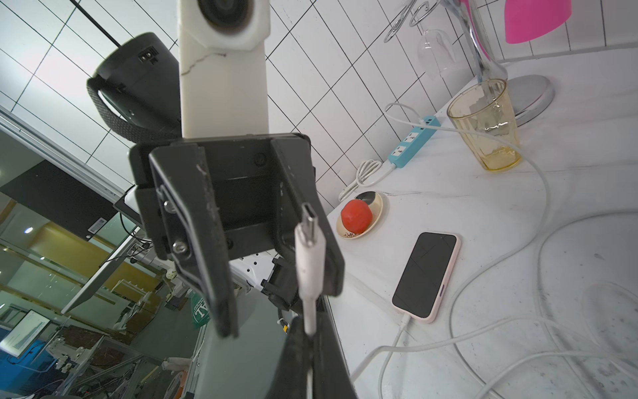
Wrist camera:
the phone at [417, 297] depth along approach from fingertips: 205 mm
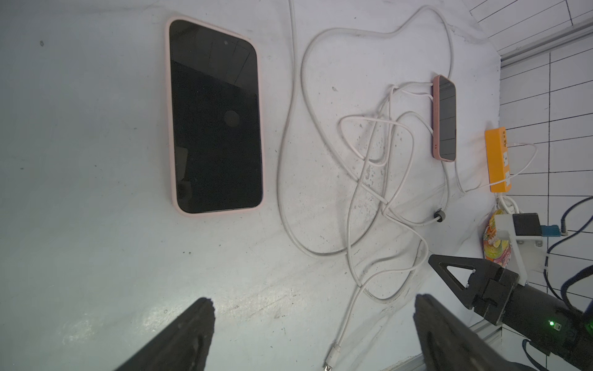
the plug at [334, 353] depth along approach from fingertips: 82 mm
